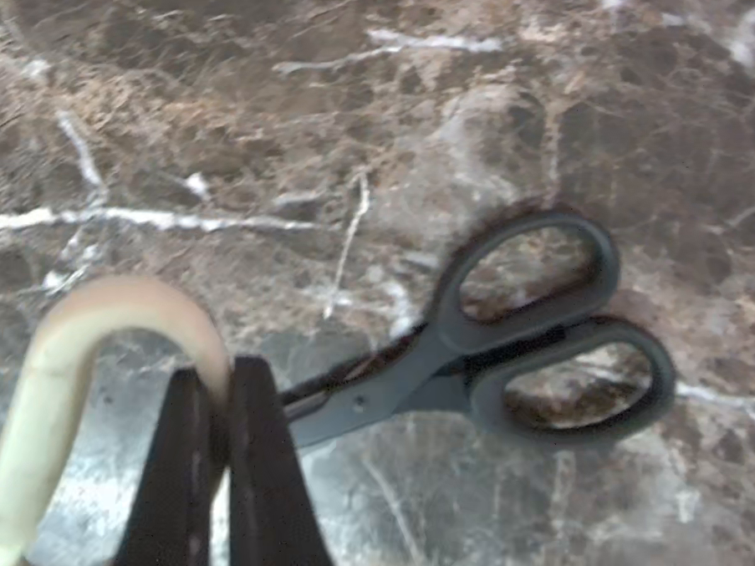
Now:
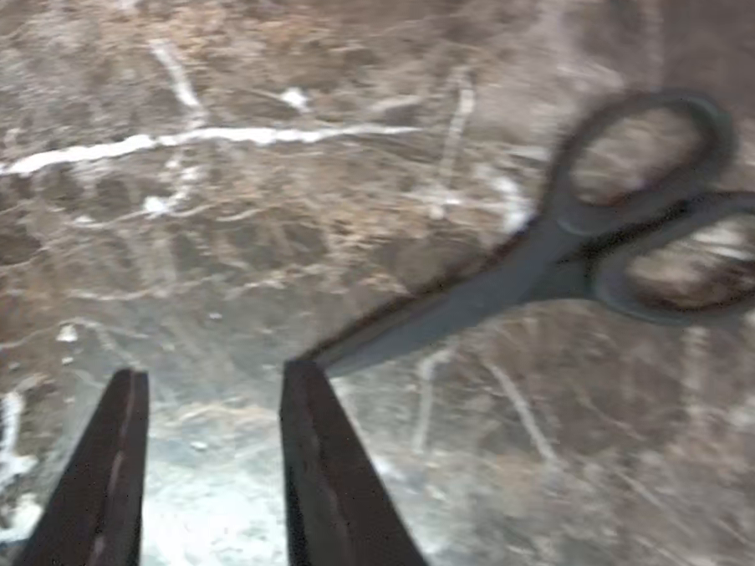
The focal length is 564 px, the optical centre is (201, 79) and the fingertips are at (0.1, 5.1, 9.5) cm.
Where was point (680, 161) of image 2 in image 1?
[565, 280]
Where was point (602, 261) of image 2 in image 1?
[478, 379]
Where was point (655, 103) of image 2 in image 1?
[545, 222]
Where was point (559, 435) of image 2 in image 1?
[429, 537]
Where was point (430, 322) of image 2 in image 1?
[310, 422]
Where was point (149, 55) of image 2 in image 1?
[55, 127]
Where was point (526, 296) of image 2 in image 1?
[402, 406]
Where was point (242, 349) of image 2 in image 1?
[132, 433]
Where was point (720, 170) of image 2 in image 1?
[602, 295]
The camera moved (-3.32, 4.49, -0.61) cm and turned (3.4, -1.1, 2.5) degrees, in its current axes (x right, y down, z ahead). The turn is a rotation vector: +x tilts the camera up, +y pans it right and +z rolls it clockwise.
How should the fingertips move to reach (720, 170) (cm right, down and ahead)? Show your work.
Match in image 1: (602, 295)
Lens distortion: small
Without the rotation = (602, 295) rotated by (-3.4, 1.1, -2.5) degrees = (639, 319)
Parallax in y = 319 - 170 = 149 px
Pixels from centre = 319 - 79 = 240 px
Depth = (focal length · move down - pixels from centre · move ahead) / parallax = (564 · 4.49 - 240 · (-0.61)) / 149 = (2532.36 - (-146.4)) / 149 = 2678.76 / 149 = 18.0 cm
Right of the camera ≈ 16.6 cm
Down from the camera ≈ 2.7 cm
From the fingertips = (right, down, depth) - fingertips = (16.6, 2.7, 18.0) - (0.1, 5.1, 9.5) = (16.5, -2.4, 8.5) cm
Would the fingertips close on that exact spot? no
